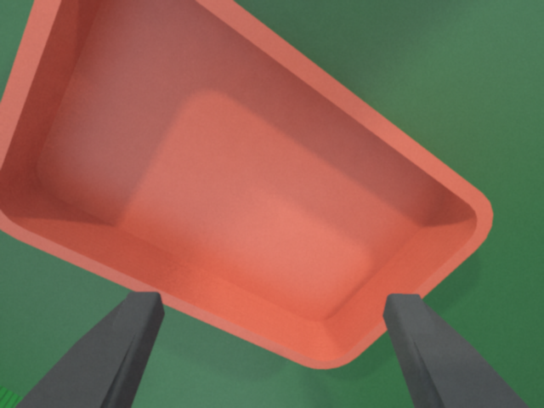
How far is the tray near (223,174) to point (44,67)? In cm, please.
They're about 8.4 cm apart.

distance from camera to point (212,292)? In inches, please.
The depth is 7.3 in.

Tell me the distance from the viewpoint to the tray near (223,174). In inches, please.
Around 6.7 in.

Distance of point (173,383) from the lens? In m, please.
Its depth is about 0.247 m.

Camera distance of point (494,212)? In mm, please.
I'd say 192 mm.

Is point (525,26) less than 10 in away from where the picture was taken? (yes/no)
Yes

